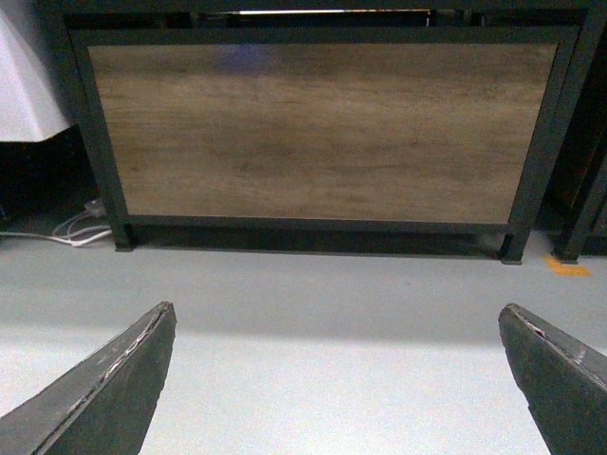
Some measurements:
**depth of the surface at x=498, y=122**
812 mm

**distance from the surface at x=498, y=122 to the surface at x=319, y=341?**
605 mm

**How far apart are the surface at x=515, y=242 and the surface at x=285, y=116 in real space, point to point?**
663 mm

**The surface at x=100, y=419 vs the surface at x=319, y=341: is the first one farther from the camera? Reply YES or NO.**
NO

